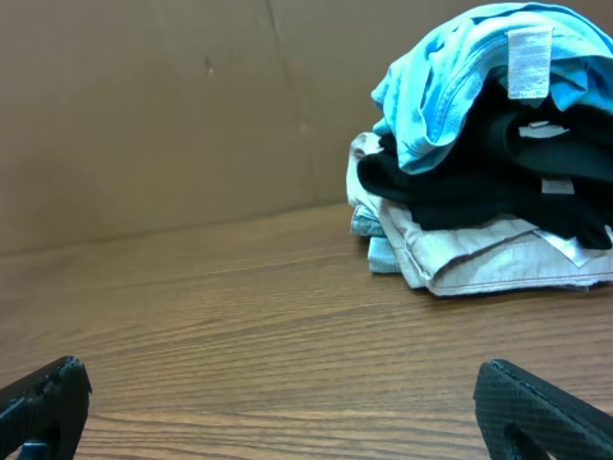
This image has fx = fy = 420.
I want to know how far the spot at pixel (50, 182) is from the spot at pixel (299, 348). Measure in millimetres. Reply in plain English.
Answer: approx 566mm
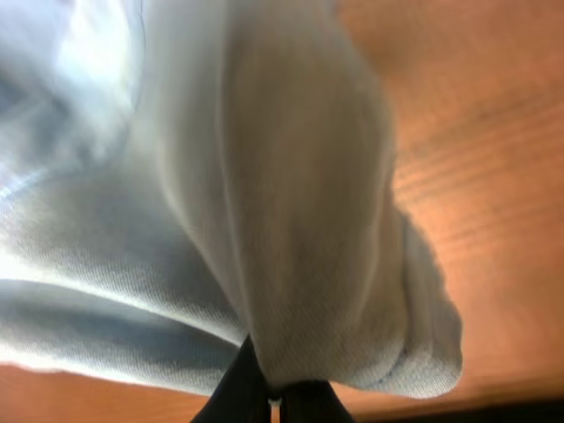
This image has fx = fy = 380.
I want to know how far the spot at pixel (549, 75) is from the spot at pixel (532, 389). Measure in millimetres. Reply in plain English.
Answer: approx 190mm
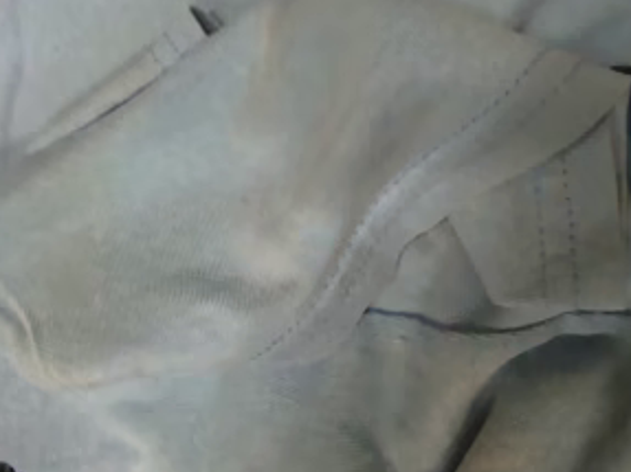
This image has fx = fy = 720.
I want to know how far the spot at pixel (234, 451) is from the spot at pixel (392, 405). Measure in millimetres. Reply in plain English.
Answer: approx 46mm
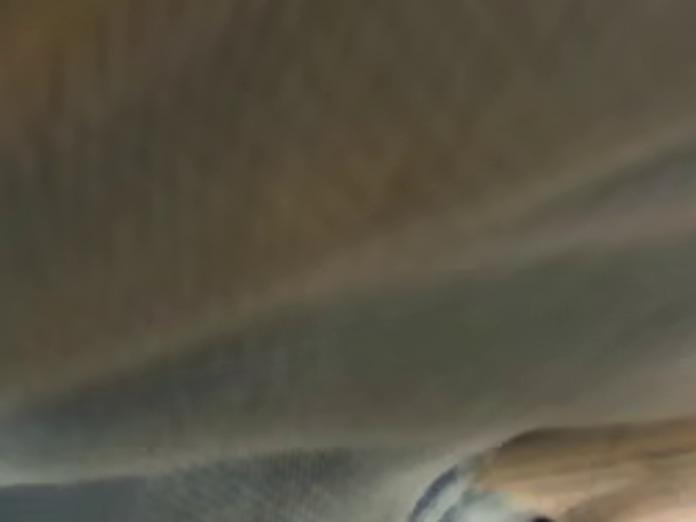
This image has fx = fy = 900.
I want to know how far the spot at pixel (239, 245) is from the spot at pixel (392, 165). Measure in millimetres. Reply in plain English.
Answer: approx 15mm
